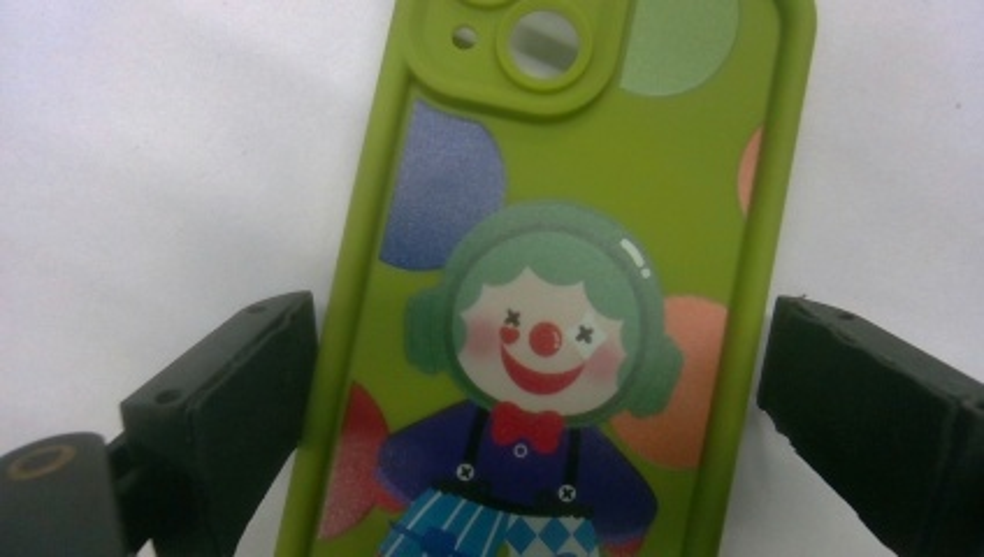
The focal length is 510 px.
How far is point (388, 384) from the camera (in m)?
0.09
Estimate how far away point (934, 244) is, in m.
0.10
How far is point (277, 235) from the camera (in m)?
0.10
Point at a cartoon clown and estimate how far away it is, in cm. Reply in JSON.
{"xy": [537, 319], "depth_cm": 8.9}
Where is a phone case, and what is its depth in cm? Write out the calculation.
Pixel: (527, 402)
Endpoints: (345, 241), (763, 316)
Size in pixels = sqrt((763 - 345)^2 + (316 - 241)^2) = 425 px
Physical size: about 7.5 cm
Depth = focal length * physical size / size in pixels = 510 * 7.5 / 425 = 9.0 cm
